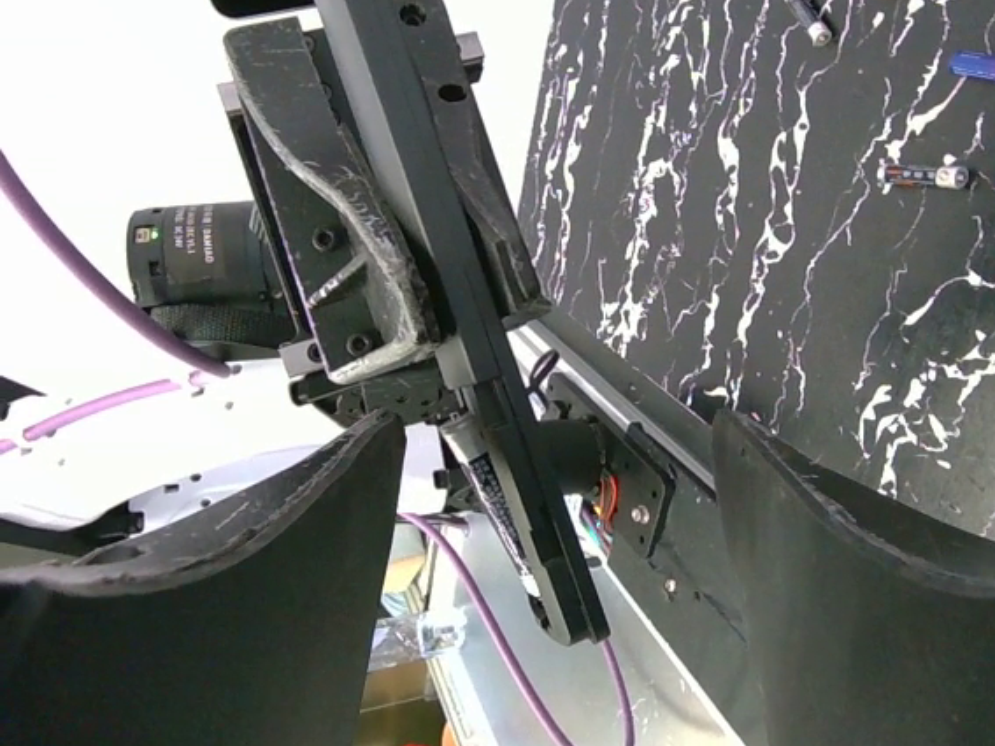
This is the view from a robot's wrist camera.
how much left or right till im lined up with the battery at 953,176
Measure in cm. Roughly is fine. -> right 18 cm
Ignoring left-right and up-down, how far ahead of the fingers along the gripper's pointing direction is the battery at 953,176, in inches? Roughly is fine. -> around 7 in
